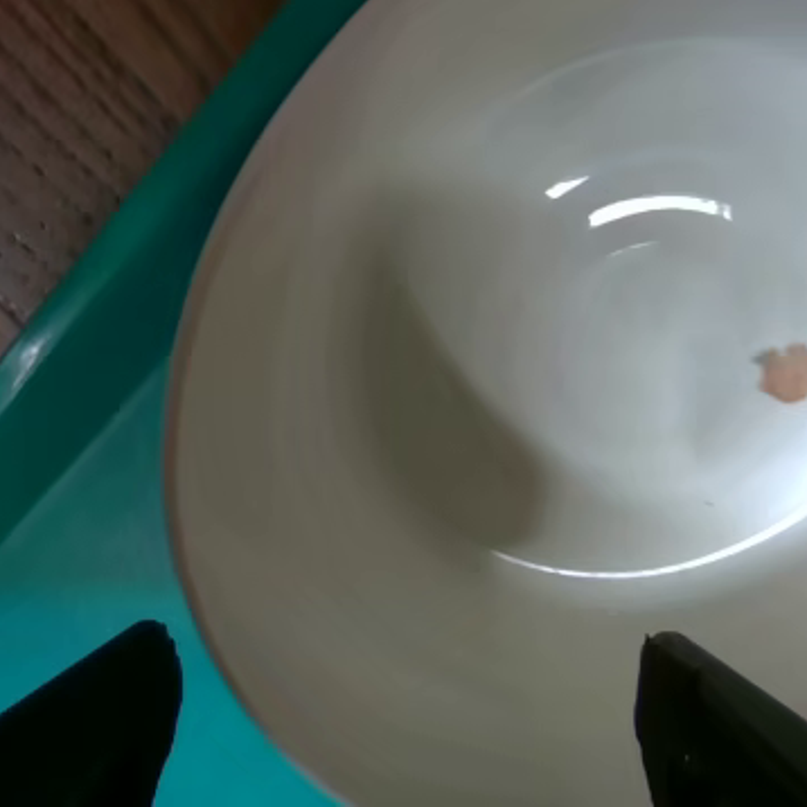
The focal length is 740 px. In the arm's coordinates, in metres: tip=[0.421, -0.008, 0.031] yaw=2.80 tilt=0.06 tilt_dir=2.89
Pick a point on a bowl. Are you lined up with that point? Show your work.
Bowl: at (650, 359)
Going straight down, the gripper lands at: (398, 580)
Offset right in the image ≈ 0.040 m
Offset up in the image ≈ 0.029 m
Image right, in the arm's axes = (cos(yaw), sin(yaw)) = (cos(2.80), sin(2.80)) = (-0.942, 0.335)
Image up, in the arm's axes = (-sin(yaw), cos(yaw)) = (-0.335, -0.942)
Move = offset right · image right + offset up · image up = 0.040 · (-0.942, 0.335) + 0.029 · (-0.335, -0.942) = (-0.047, -0.014) m
Goal = tip + move = (0.421, -0.008) + (-0.047, -0.014) = (0.374, -0.022) m
Length of the move = √((-0.047)² + (-0.014)²) = 0.049 m
Lined up (within 0.02 m)? 0.049 ≥ 0.02, so no
